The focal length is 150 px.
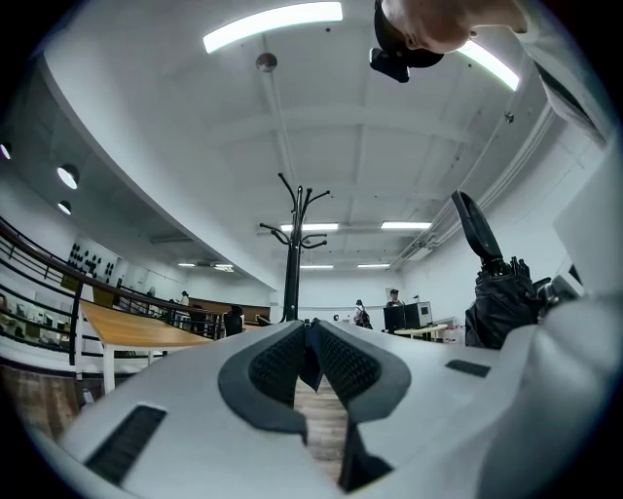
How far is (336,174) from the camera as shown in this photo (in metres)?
2.937

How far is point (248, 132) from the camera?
81.84 inches

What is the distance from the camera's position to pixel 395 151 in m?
2.358

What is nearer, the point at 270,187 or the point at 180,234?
the point at 270,187

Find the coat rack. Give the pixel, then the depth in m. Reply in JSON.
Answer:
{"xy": [291, 262], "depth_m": 0.616}

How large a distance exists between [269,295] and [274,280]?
29.59 inches

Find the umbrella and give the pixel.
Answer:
[499, 291]

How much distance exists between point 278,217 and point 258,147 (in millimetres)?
1985

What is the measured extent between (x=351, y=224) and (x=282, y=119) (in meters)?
3.196

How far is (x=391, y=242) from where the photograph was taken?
16.082 feet

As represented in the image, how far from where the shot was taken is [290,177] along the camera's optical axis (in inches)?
116.78

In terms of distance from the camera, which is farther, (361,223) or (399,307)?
(361,223)

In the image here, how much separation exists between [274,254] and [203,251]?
296.1 cm

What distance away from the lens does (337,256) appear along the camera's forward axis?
5831 mm

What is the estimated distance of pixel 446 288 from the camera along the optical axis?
3.645 m

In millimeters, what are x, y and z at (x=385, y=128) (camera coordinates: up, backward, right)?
(2144, -2002, 1315)

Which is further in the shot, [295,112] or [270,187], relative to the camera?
[270,187]

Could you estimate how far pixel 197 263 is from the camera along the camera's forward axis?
5528 millimetres

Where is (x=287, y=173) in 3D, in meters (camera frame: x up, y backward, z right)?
(1.588, -2.882, -0.505)
